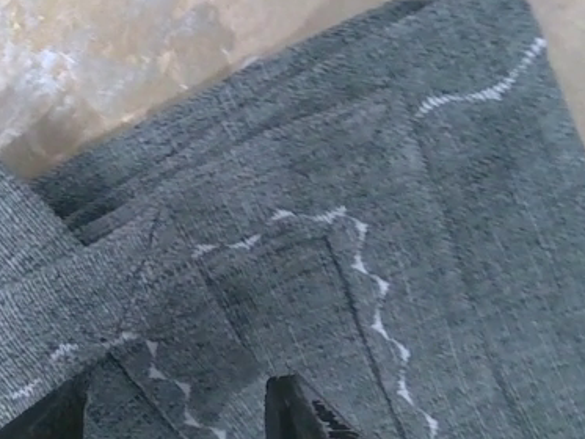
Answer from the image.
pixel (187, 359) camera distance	149 mm.
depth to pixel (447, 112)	150 mm.
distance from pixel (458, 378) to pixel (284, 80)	82 mm.
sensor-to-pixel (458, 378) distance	167 mm.
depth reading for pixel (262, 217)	154 mm.
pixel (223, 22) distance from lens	161 mm.
